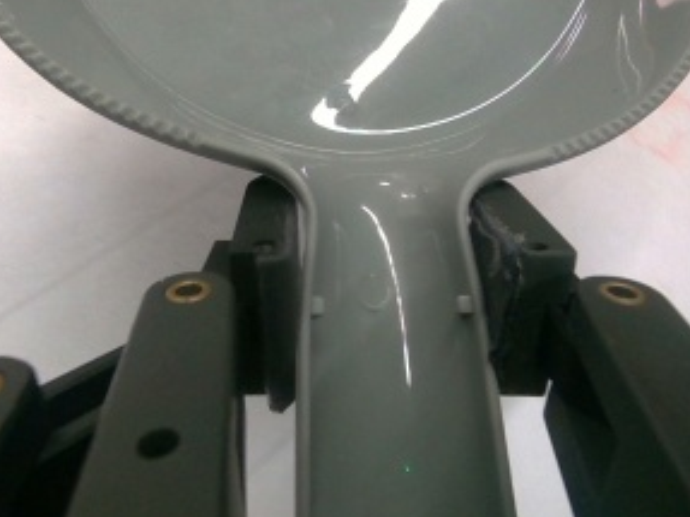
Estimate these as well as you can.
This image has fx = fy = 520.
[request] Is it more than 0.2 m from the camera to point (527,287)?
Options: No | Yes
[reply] No
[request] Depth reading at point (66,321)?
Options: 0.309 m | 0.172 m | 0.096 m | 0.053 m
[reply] 0.172 m
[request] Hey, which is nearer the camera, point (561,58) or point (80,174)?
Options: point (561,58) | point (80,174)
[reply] point (561,58)
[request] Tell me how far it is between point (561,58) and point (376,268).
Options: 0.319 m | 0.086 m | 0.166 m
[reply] 0.086 m
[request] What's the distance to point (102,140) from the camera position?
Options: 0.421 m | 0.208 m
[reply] 0.208 m
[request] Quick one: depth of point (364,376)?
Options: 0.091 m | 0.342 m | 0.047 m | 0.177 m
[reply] 0.091 m
